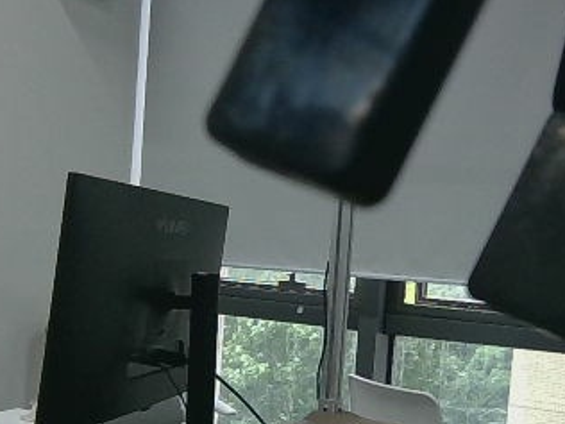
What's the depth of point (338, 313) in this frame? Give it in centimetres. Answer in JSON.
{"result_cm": 138.4}
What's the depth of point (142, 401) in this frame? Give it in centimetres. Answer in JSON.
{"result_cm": 117.1}
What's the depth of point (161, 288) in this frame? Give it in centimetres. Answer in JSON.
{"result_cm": 120.2}
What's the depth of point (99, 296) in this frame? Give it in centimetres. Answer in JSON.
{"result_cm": 103.2}
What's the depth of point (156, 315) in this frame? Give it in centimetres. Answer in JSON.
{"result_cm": 119.0}
